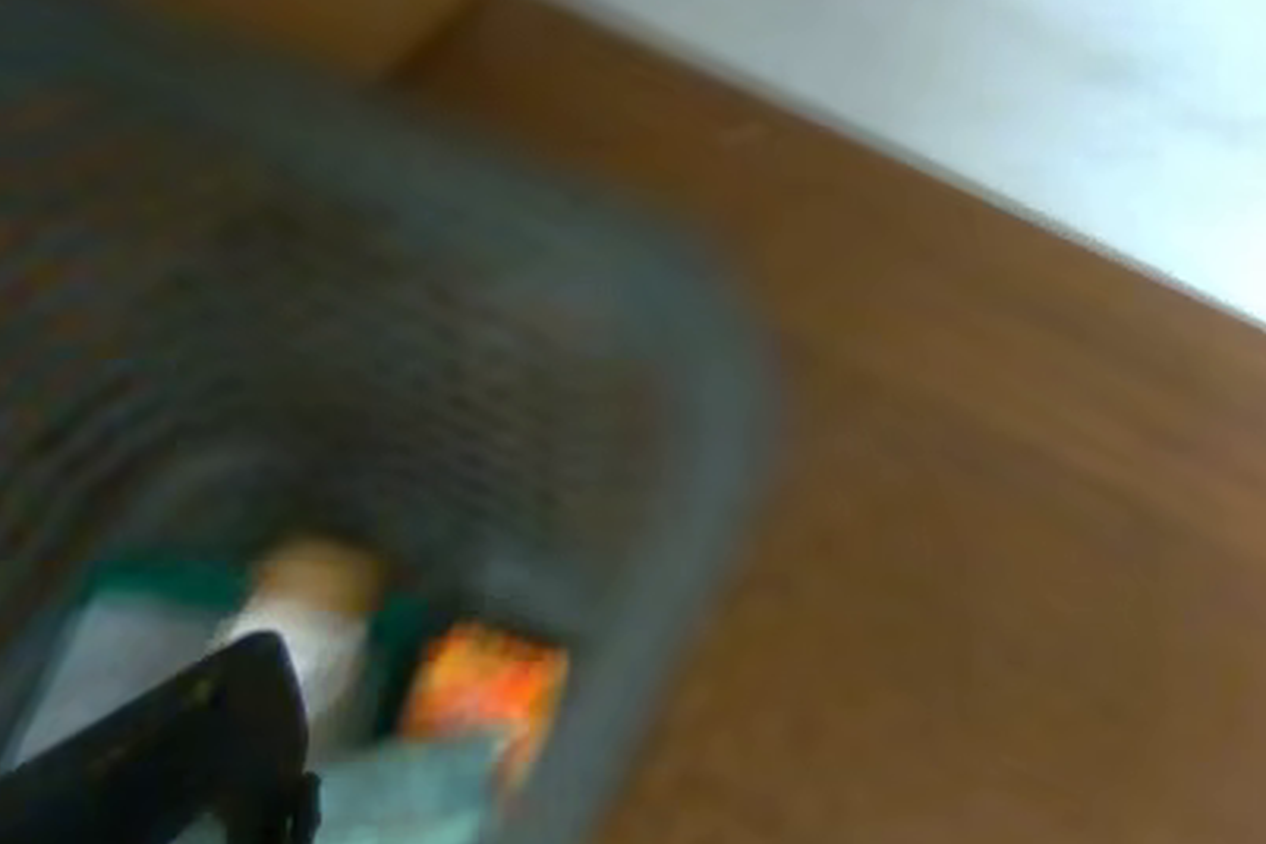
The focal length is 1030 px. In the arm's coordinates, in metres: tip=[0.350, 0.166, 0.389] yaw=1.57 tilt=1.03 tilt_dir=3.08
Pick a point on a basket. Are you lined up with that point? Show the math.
Basket: pixel (196, 316)
Spot straight below the gripper: below the picture
Error right in the picture ~ -0.200 m
Error up in the picture ~ 0.188 m
Picture right, in the arm's axes = (cos(yaw), sin(yaw)) = (cos(1.57), sin(1.57)) = (0.001, 1.000)
Picture up, in the arm's axes = (-sin(yaw), cos(yaw)) = (-1.000, 0.001)
Move = error right * picture right + error up * picture up = -0.200 * (0.001, 1.000) + 0.188 * (-1.000, 0.001) = (-0.188, -0.200) m
Target = tip + move = (0.350, 0.166) + (-0.188, -0.200) = (0.162, -0.034) m
Distance to move = sqrt((-0.188)**2 + (-0.200)**2) = 0.274 m
Lined up (within 0.02 m)? 0.274 >= 0.02, so no
